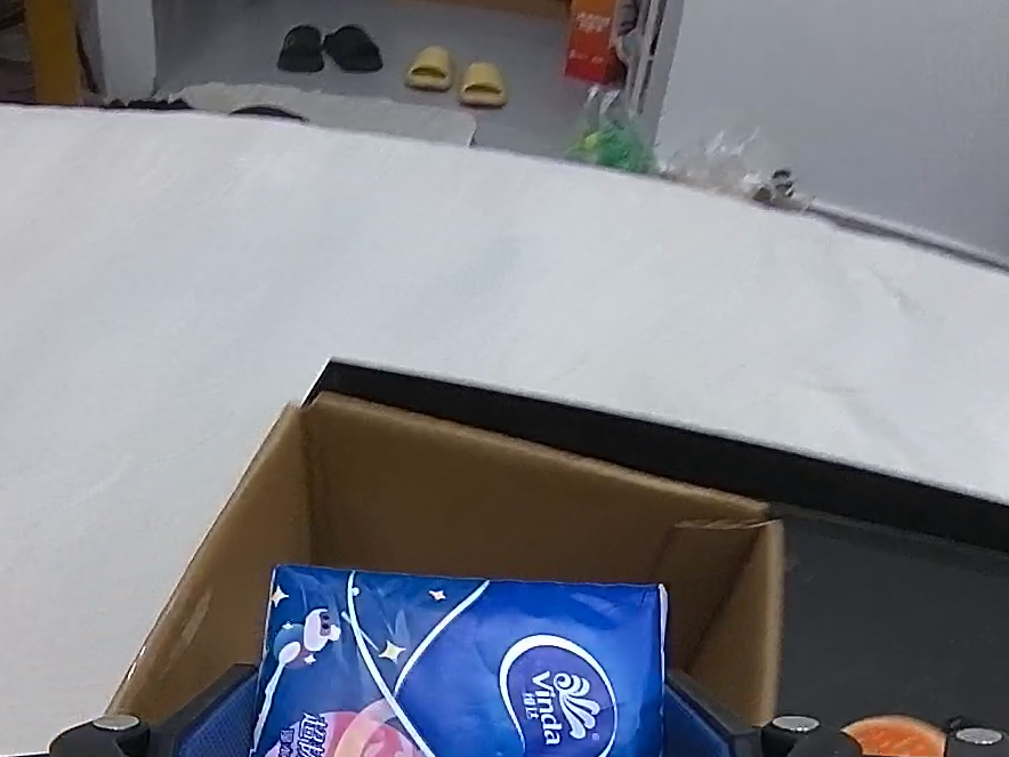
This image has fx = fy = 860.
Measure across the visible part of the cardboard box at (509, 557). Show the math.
Actual size ≈ 16.2 cm
Endpoints: (194, 557), (782, 558)
Size in pixels = √((782 - 194)² + (558 - 557)²) = 588 px
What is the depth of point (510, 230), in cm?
55.0
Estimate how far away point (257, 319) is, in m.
0.460
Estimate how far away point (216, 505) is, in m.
0.363
